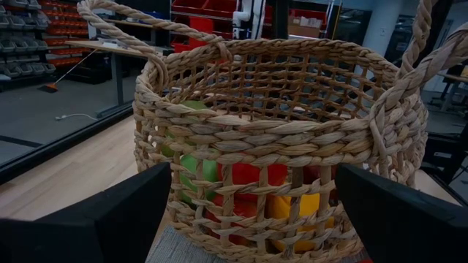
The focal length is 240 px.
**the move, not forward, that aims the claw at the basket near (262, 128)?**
Right 0.2 in; up 0.3 in

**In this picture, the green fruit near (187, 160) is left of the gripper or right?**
Left

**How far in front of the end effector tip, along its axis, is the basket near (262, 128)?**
About 1.8 in

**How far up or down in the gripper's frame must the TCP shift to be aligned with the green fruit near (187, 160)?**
Down 1.1 in

